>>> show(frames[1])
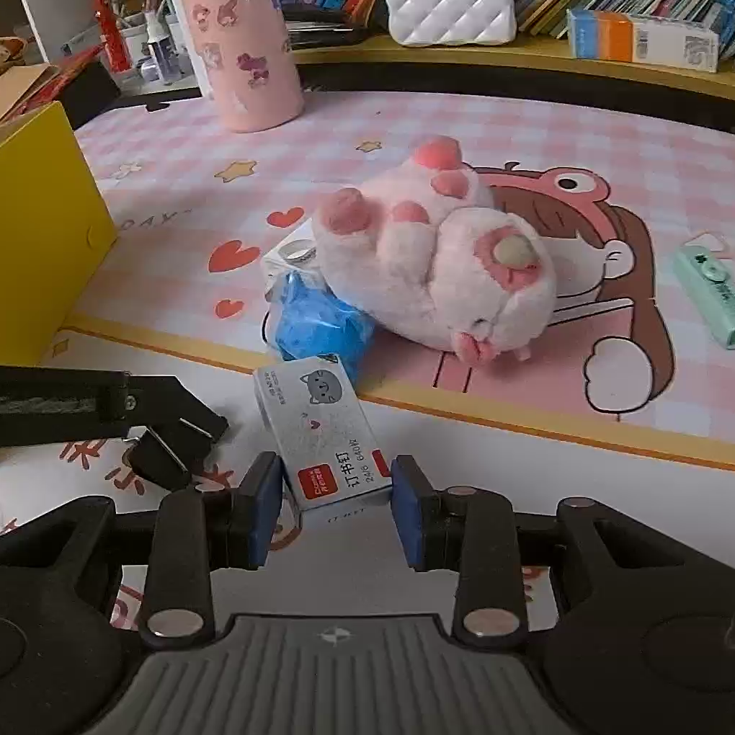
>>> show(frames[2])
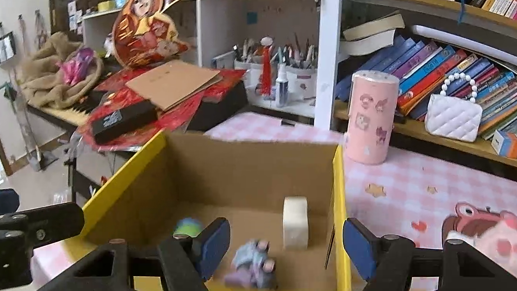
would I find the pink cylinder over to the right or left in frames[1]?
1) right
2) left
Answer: 2)
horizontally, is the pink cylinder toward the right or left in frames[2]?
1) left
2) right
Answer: 2)
